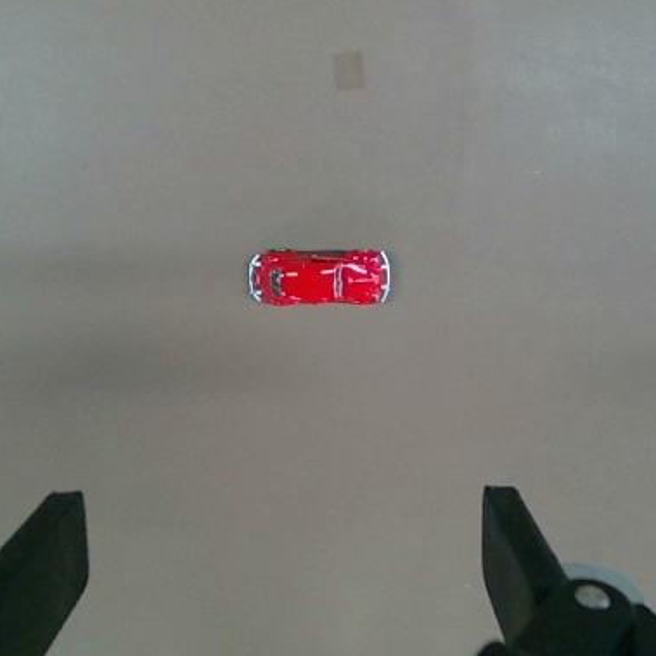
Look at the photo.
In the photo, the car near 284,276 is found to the left of the gripper.
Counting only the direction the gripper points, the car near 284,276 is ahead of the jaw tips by 38.8 centimetres.
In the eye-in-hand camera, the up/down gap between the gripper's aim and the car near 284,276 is 0.5 centimetres up.
